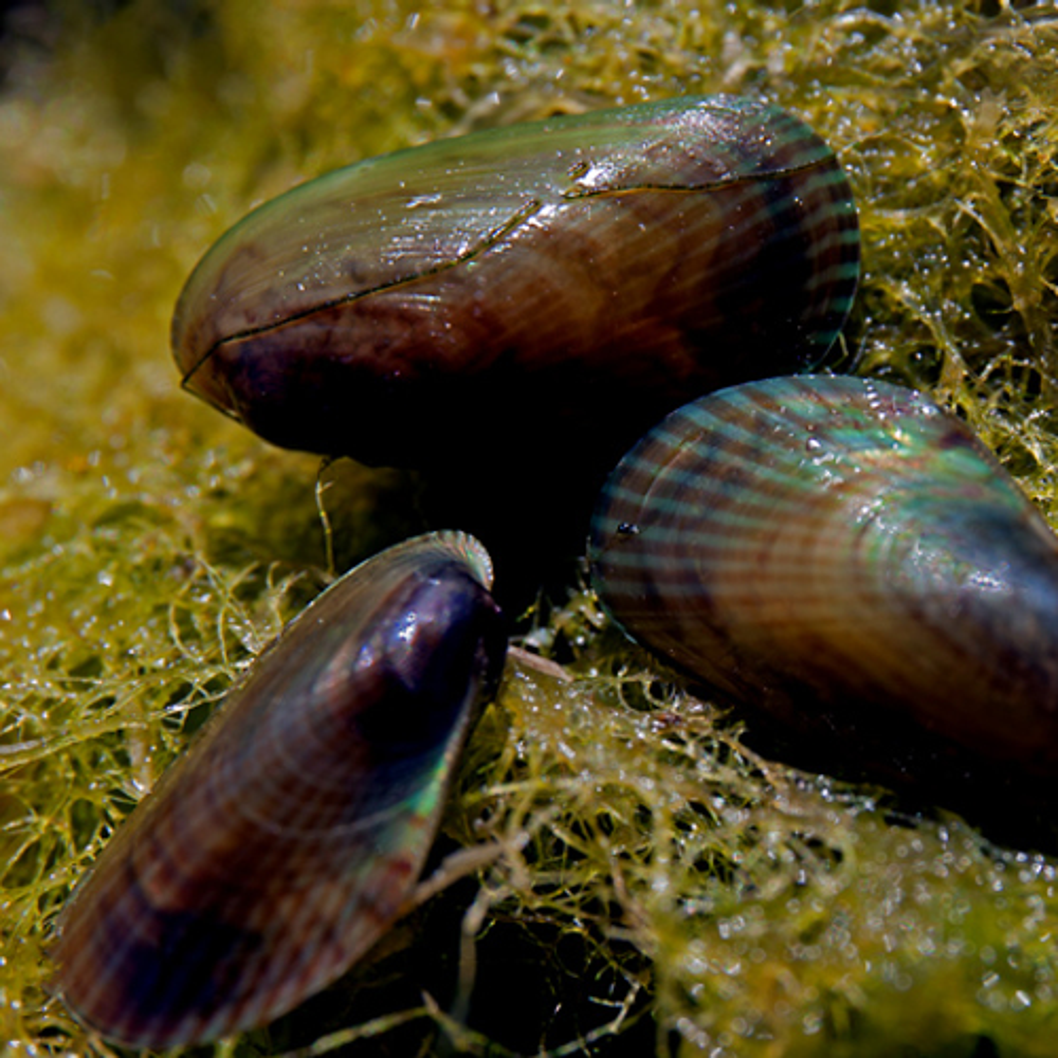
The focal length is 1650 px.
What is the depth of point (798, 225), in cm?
6.5
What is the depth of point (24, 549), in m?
0.077
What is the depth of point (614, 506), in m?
0.064
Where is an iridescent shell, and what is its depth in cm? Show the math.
Location: (523, 286)
Opposite edges: (174, 350), (853, 216)
Apparent span = sqrt((853 - 174)^2 + (350 - 216)^2) = 692 px
Actual span: about 2.7 cm
Distance from the camera = focal length * actual span / apparent span = 1650 * 2.7 / 692 = 6.4 cm
